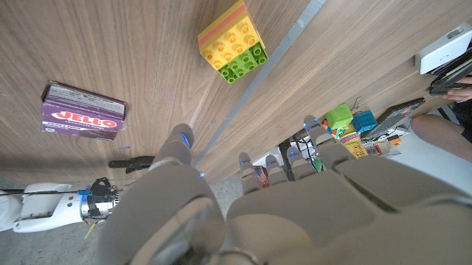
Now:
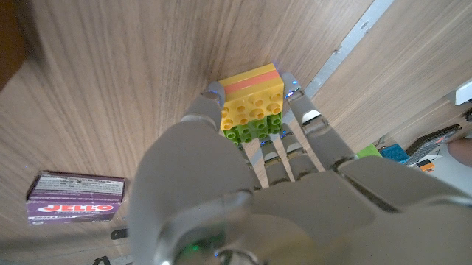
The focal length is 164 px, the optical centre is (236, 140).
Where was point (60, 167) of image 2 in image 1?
[68, 80]
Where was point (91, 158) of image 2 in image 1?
[96, 74]
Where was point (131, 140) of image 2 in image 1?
[134, 59]
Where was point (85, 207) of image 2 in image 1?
[92, 120]
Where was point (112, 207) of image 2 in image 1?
[115, 124]
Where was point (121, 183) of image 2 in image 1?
[122, 105]
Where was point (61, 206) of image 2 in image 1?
[72, 114]
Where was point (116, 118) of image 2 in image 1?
[123, 33]
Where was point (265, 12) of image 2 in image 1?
out of view
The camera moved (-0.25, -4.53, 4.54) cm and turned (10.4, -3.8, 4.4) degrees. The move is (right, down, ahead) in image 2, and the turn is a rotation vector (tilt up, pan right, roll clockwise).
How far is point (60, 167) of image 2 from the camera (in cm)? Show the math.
Same point in image 1: (68, 80)
Lens distortion: small, but non-square pixels can throw off triangulation
Depth by eye ≈ 19.5 cm
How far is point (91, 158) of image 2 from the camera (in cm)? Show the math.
Same point in image 1: (96, 74)
Lens distortion: small, but non-square pixels can throw off triangulation
Depth by eye ≈ 19.5 cm
